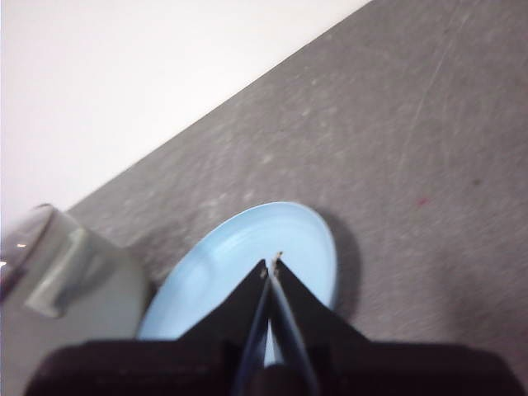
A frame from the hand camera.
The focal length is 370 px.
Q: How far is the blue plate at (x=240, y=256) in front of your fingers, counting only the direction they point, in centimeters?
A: 20.0 centimeters
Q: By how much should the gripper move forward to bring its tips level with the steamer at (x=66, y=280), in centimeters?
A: 12.2 centimeters
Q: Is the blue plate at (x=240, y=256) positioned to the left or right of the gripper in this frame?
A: left
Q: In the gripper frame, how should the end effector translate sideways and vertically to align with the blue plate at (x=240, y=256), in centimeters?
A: left 2.9 centimeters, down 11.2 centimeters
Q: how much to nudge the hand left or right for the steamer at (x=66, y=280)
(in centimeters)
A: left 15.2 centimeters
